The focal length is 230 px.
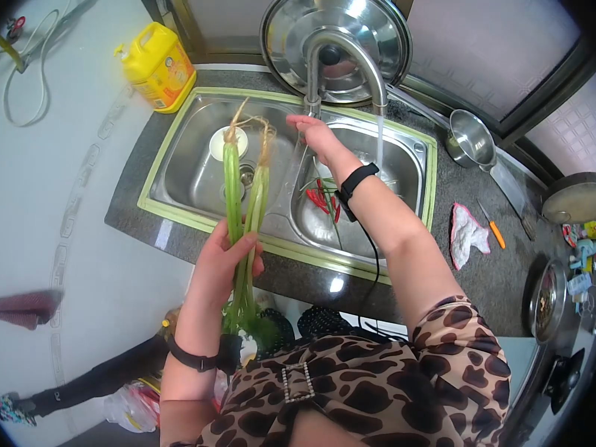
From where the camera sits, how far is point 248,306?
0.355 m

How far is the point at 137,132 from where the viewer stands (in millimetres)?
564

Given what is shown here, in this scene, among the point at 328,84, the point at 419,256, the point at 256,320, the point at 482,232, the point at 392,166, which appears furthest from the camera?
the point at 392,166

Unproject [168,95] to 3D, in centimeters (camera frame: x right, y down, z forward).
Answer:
(-36.7, -37.1, 50.7)

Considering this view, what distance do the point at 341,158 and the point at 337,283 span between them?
0.880 ft

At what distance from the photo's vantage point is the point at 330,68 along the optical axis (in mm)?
470

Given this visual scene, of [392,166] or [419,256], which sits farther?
[392,166]

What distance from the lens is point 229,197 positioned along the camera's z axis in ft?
0.931

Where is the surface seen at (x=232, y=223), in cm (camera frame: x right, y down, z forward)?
(-8.7, 0.0, 29.5)

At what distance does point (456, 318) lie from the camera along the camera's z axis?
7.13 inches

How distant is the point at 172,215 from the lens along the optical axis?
20.80 inches

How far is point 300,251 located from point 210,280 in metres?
0.271

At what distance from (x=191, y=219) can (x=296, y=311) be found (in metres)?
0.821

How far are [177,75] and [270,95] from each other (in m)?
0.292

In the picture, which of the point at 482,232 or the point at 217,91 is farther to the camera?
the point at 217,91

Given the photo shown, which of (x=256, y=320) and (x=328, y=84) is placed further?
(x=328, y=84)

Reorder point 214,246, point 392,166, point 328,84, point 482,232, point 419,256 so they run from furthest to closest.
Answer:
point 392,166 → point 328,84 → point 482,232 → point 214,246 → point 419,256

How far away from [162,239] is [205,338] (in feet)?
1.166

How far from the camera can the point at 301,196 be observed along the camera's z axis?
641mm

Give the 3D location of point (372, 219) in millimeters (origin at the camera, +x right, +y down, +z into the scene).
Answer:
(114, -6, 340)

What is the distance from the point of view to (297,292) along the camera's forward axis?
1.614 ft

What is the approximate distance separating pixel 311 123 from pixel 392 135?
0.828ft

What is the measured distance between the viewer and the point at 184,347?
0.252 m
